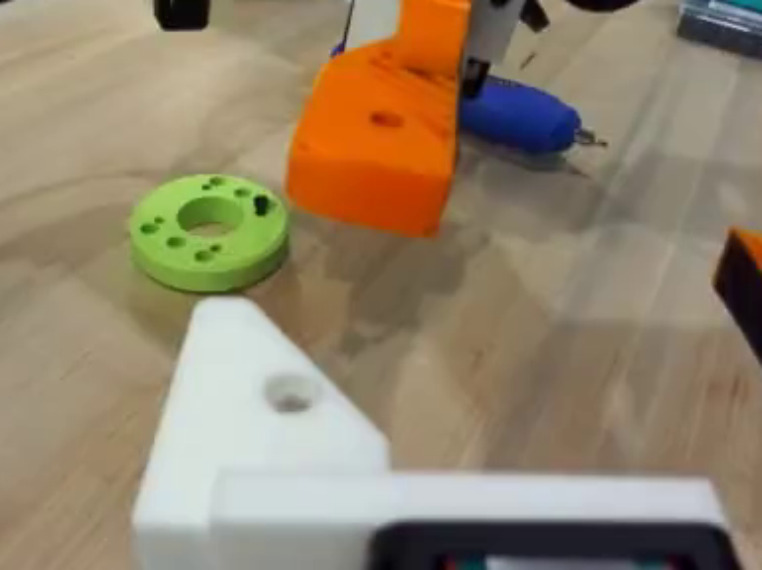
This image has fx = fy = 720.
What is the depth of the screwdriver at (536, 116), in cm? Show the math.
Physical size ≈ 4.7 cm
Opposite edges: (524, 153), (545, 91)
Size in the image = sqrt((545 - 524)^2 + (153 - 91)^2) = 65 px
Distance = focal length * physical size / size in the image = 720 * 4.7 / 65 = 52.1 cm
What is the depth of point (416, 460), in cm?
32.5
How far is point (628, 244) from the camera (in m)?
0.47
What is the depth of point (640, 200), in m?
0.51
